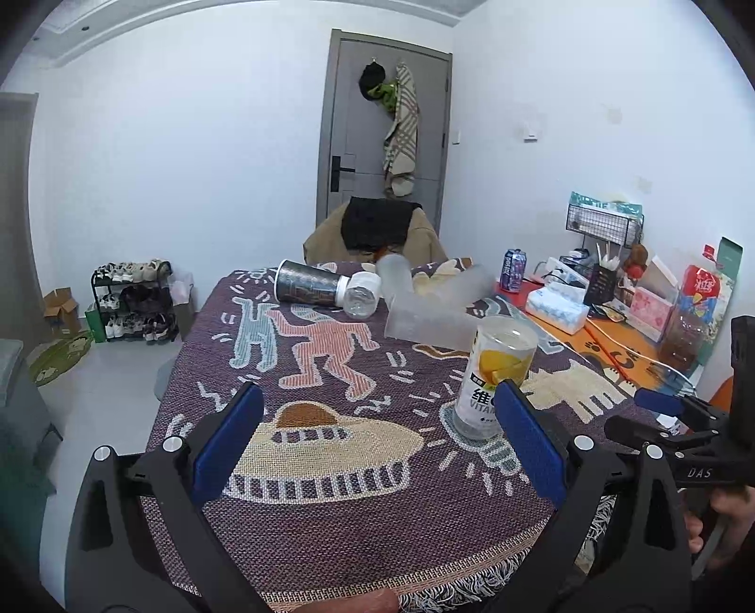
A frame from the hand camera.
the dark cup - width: 7.2 centimetres
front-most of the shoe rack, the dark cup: the dark cup
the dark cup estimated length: 13.4 centimetres
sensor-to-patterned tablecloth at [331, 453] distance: 26.1 centimetres
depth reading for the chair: 120.8 centimetres
